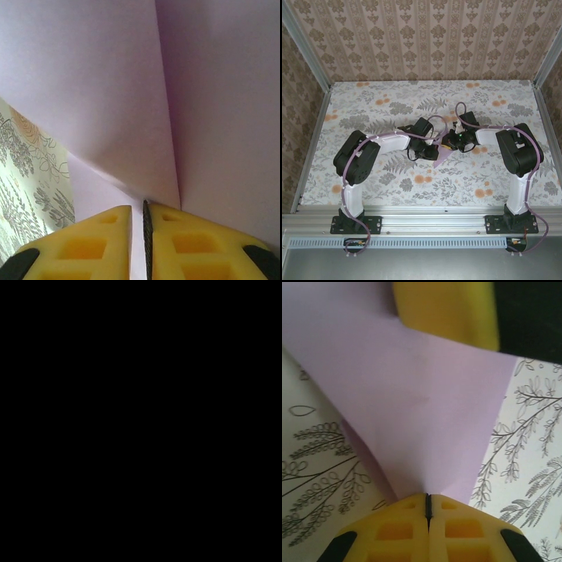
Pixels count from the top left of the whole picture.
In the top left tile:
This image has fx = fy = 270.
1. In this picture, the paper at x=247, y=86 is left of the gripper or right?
Right.
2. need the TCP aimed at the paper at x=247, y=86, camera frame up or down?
Up.
